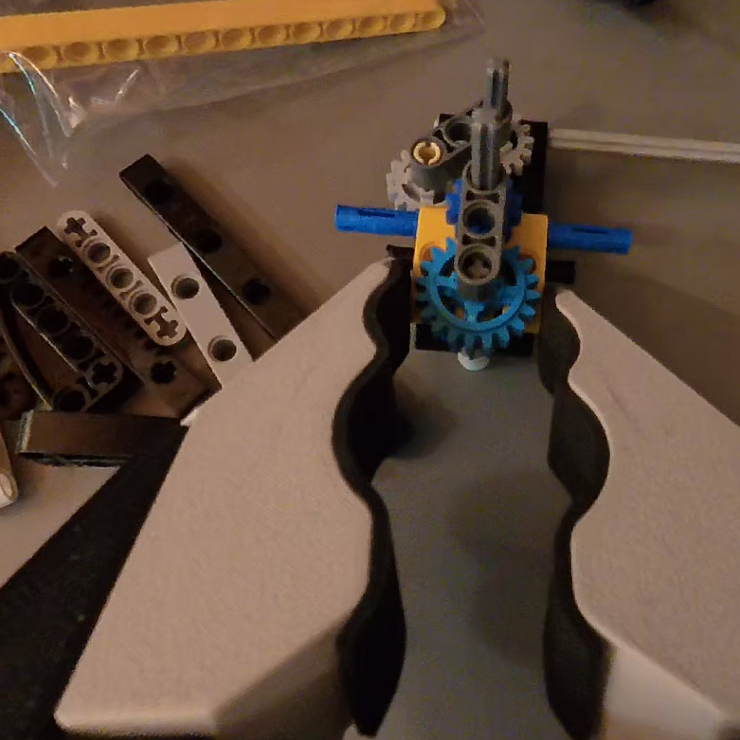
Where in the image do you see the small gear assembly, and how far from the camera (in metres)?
[474, 237], 0.124 metres

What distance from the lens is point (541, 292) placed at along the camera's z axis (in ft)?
0.432

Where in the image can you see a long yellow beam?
(205,30)

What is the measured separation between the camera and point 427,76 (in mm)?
188

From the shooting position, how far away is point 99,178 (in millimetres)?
184

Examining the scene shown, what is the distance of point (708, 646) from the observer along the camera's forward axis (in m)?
0.066

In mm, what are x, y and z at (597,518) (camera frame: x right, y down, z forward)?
(25, 16, 80)

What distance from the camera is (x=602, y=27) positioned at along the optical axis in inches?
7.45

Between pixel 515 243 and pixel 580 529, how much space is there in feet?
0.235

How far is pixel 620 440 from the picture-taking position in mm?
91

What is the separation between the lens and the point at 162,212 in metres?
0.172

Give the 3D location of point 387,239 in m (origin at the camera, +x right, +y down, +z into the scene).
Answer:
(0.006, -0.030, 0.175)

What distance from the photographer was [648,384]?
3.91 inches
